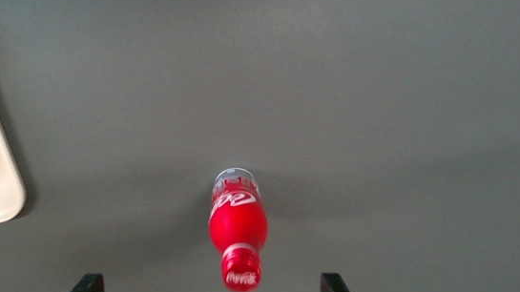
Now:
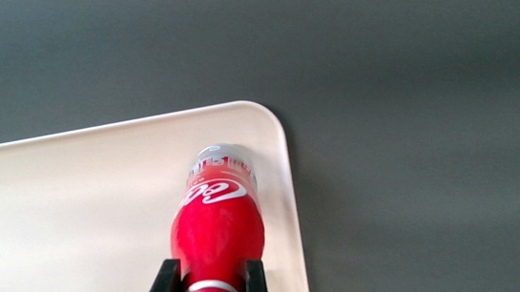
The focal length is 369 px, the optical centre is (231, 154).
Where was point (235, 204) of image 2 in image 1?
moved
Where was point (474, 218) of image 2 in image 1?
[101, 59]
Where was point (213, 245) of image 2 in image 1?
moved
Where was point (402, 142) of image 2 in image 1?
[38, 2]
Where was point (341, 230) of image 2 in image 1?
[6, 78]
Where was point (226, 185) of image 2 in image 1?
moved
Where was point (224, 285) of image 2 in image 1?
moved
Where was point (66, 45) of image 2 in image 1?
out of view
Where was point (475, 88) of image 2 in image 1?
out of view
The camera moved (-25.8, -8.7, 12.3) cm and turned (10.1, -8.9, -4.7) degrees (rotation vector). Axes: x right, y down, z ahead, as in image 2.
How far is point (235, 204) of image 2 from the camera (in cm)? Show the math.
Match in image 1: it moved, so can't triangulate
Estimated depth ≈ 17.2 cm
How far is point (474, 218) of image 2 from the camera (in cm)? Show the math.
Match in image 1: (101, 59)
Lens distortion: small
With the camera's turn undone = (101, 59) rotated by (-10.1, 8.9, 4.7) degrees = (170, 121)
Shift in x = 170 - 474 = -304 px
Pixels from centre = 170 - 231 = -61 px
Depth = (focal length * move right - pixels from centre * move ahead) / shift = (369 * (-25.8) - (-61) * 12.3) / (-304) = (-9520.2 - (-750.3)) / (-304) = -8769.9 / (-304) = 28.8 cm
